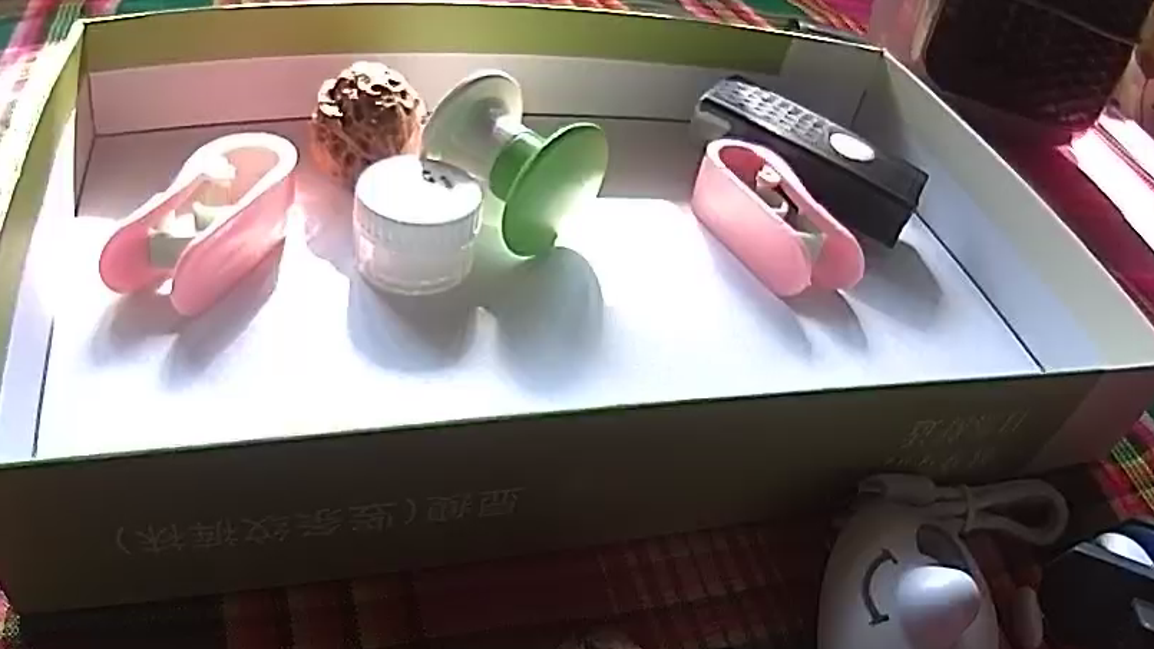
Prompt: What's the span of the pink clip at (753, 202) along its longest direction? (Unit: millimetres)
Response: About 48 mm

Prompt: How far do you reckon the pink clip at (753, 202) is from the white cap at (410, 208)? (Unit: millimetres)
Response: About 83 mm

Prompt: Please give distance of the shallow box at (323, 460) from the black remote at (872, 189). (Unit: millimetres)
Response: About 169 mm

Prompt: the depth at the white cap at (410, 208)? (Unit: millimetres)
Response: About 172 mm

Prompt: Estimate how far from the lens the shallow box is. (Unit: millimetres)
Response: About 112 mm

Prompt: Tell me how wide the white cap at (410, 208) is. (Unit: millimetres)
Response: About 26 mm

Prompt: Camera-to-pink clip at (753, 202) range? (Unit: millimetres)
Response: About 204 mm

Prompt: What is the depth value of the black remote at (872, 189)? (Unit: millimetres)
Response: About 218 mm

